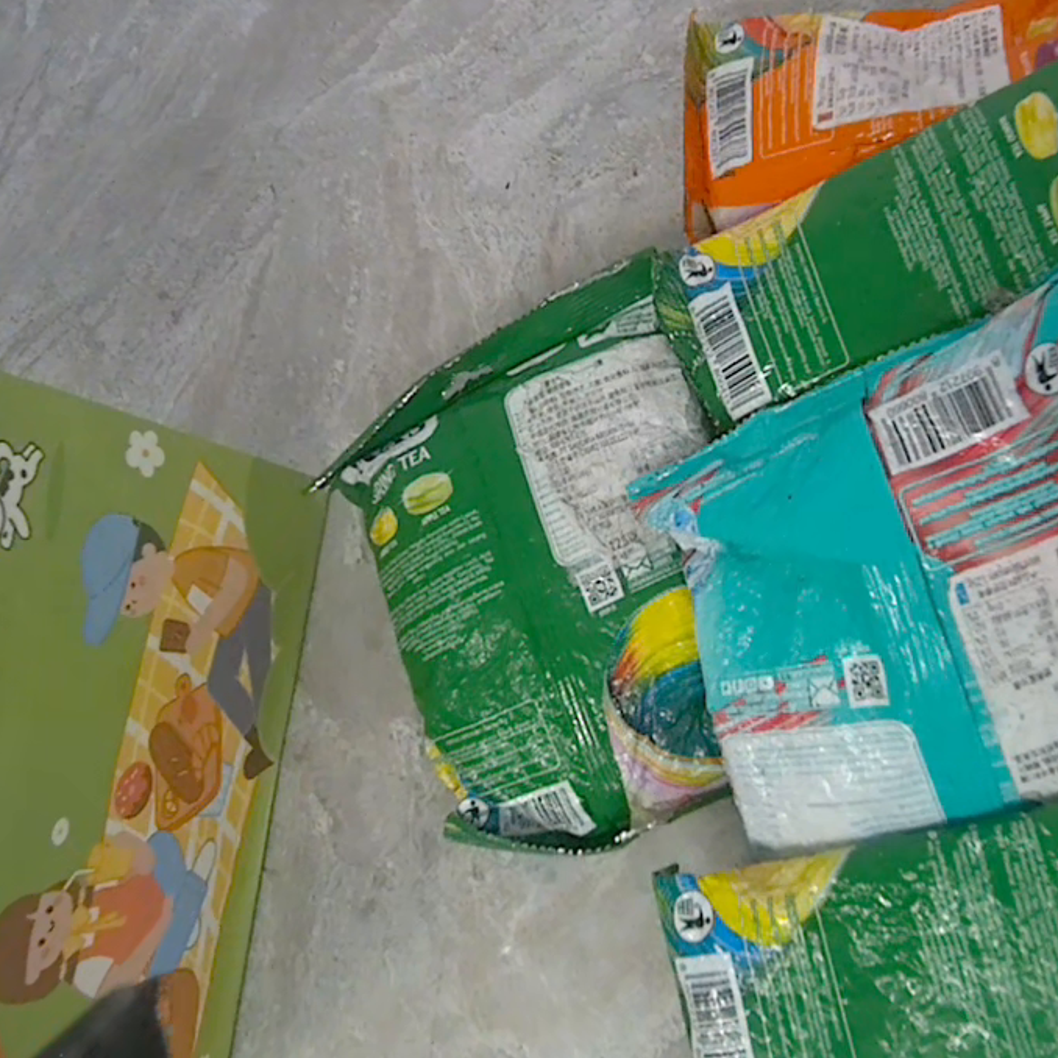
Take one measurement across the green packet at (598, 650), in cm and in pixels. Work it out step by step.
Physical span ≈ 15.2 cm
Opposite edges: (480, 341), (662, 818)
Span in the image = sqrt((662 - 480)^2 + (818 - 341)^2) = 511 px
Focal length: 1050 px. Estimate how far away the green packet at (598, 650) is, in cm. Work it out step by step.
Depth = focal length * physical span / span in the image = 1050 * 15.2 / 511 = 31.2 cm
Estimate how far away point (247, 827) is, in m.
0.365
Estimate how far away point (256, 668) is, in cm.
36.6
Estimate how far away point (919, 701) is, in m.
0.258
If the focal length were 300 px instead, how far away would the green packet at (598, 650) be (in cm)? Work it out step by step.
Depth = focal length * physical span / span in the image = 300 * 15.2 / 511 = 8.9 cm
